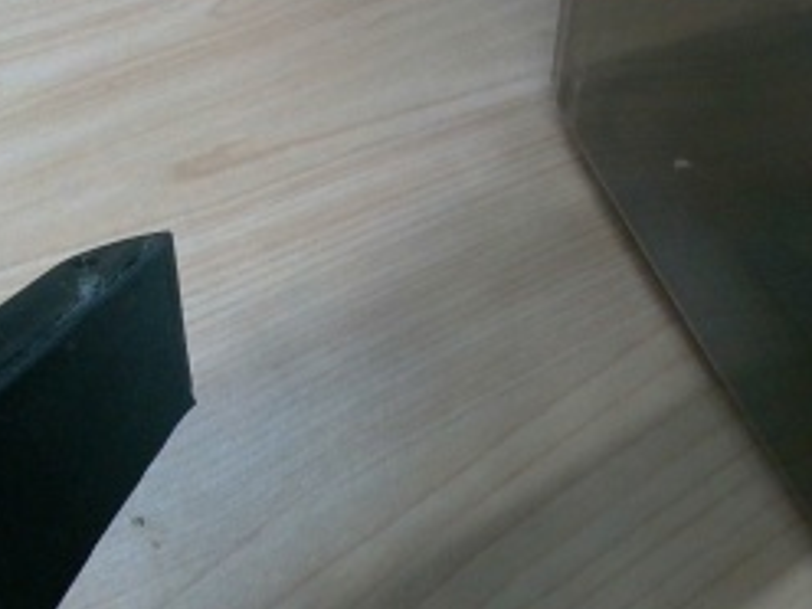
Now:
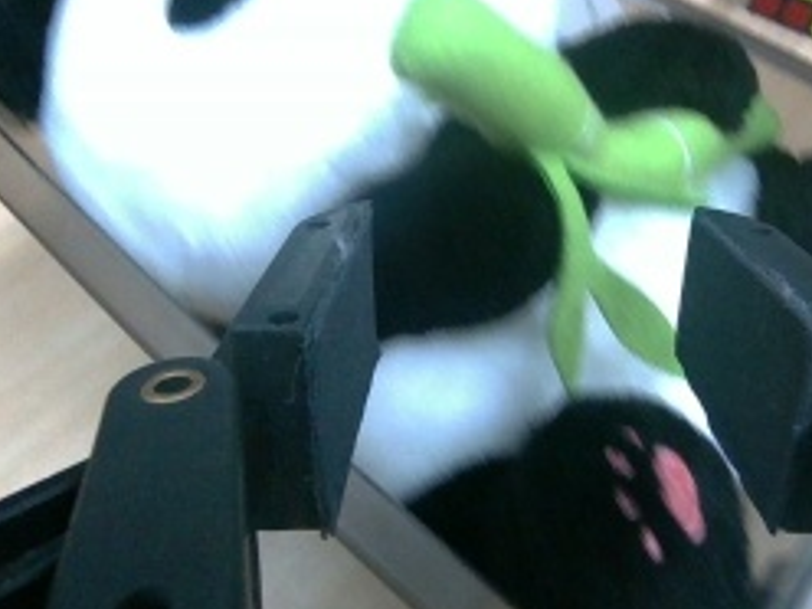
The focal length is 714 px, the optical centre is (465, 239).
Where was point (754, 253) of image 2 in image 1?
on the gripper
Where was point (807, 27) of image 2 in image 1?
out of view
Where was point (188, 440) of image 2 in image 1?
on the gripper
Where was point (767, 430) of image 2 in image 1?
on the gripper
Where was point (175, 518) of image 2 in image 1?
on the gripper
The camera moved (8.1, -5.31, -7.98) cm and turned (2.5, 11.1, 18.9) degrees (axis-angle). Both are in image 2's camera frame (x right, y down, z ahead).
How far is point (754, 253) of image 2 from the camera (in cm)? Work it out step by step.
Match in image 1: it moves with the camera, so can't triangulate
Depth by eye ≈ 8.8 cm
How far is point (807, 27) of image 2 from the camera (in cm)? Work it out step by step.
Match in image 1: out of view, so can't triangulate
Depth by eye ≈ 40.3 cm
